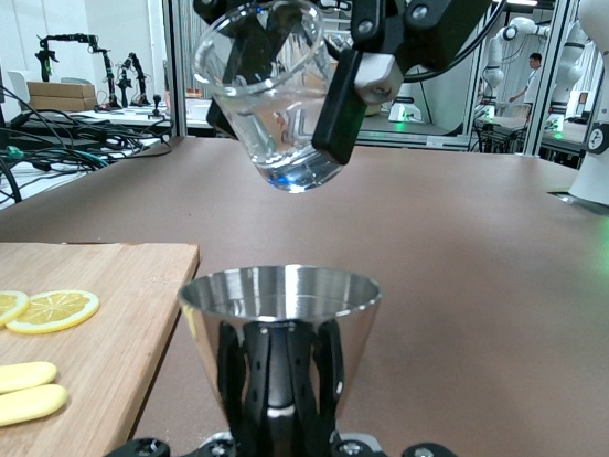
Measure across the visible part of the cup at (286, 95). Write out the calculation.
Actual size ≈ 5.7 cm
Endpoints: (221, 109), (329, 86)
Size in the image = √((329 - 221)² + (109 - 86)²) = 110 px
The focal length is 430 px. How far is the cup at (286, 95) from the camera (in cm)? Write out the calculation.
Depth = focal length · actual size / size in the image = 430 · 5.7 / 110 = 22.3 cm
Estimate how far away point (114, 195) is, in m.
0.669
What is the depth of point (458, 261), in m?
0.498
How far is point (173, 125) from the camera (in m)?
1.318
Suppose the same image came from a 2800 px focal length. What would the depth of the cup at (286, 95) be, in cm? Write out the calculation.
Depth = focal length · actual size / size in the image = 2800 · 5.7 / 110 = 145.1 cm
